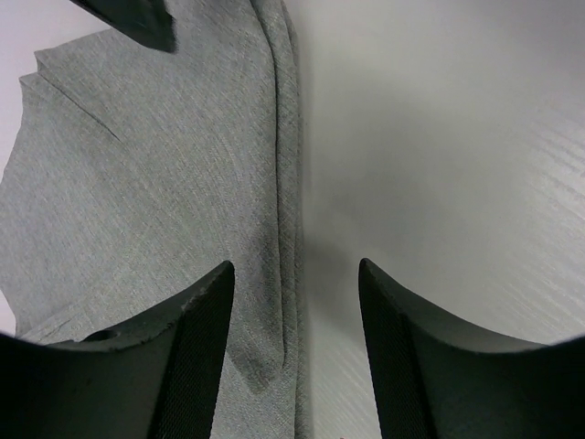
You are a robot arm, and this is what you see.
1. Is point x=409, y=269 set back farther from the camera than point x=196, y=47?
No
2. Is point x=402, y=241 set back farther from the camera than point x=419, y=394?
Yes
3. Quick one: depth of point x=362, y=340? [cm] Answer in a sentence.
The depth is 16 cm.
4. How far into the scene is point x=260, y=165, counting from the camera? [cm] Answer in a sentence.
The depth is 18 cm.
